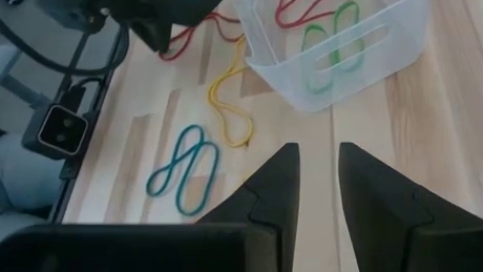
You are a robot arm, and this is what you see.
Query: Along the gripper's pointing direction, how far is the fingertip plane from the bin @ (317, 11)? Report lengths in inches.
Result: I'd say 10.3 inches.
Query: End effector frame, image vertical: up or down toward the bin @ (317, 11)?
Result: It has to go up to point at the bin @ (317, 11).
